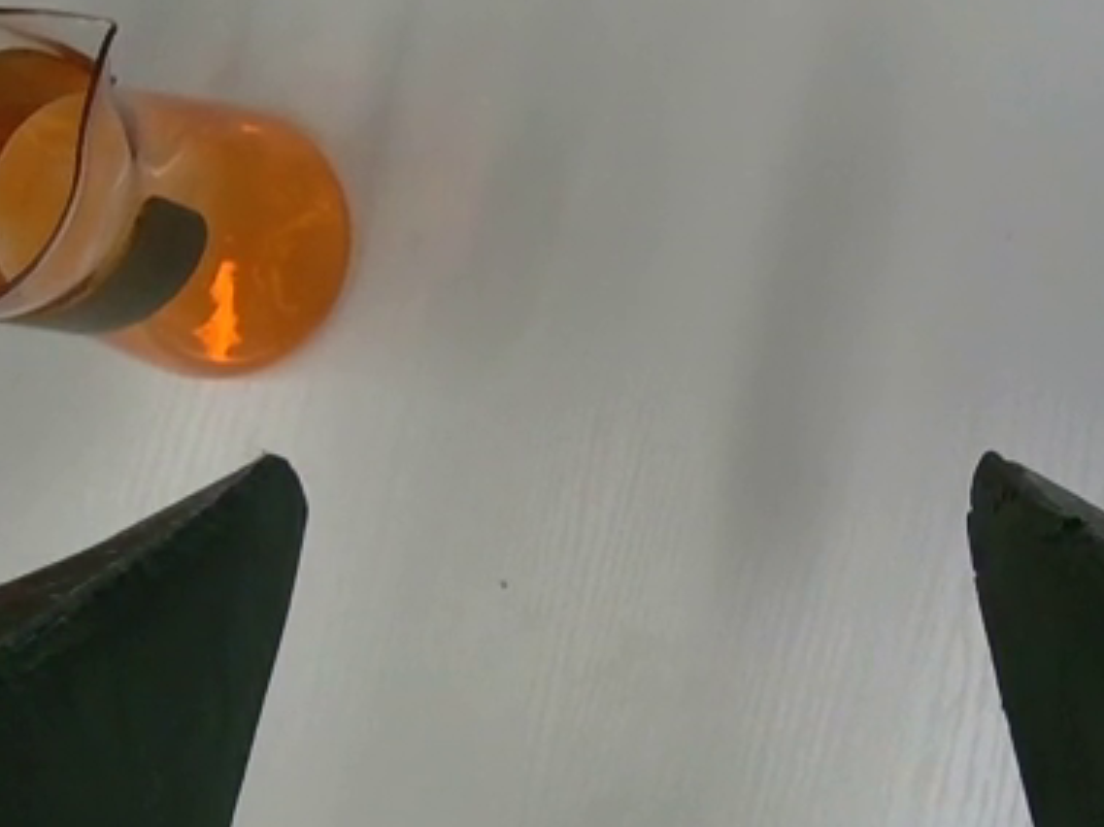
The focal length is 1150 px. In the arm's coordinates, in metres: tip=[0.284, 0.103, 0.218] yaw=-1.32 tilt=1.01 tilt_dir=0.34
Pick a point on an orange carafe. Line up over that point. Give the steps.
Orange carafe: pixel (83, 219)
Going straight down, the gripper lands at: (738, 484)
Error right in the image ≈ -0.134 m
Error up in the image ≈ 0.057 m
Image right, in the arm's axes = (cos(yaw), sin(yaw)) = (cos(-1.32), sin(-1.32)) = (0.248, -0.969)
Image up, in the arm's axes = (-sin(yaw), cos(yaw)) = (0.969, 0.248)
Move = error right * image right + error up * image up = -0.134 * (0.248, -0.969) + 0.057 * (0.969, 0.248) = (0.022, 0.144) m
New position = tip + move = (0.284, 0.103) + (0.022, 0.144) = (0.306, 0.247) m
Distance to move = sqrt(0.022^2 + 0.144^2) = 0.146 m
Already lined up (within 0.02 m)? 0.146 >= 0.02, so no
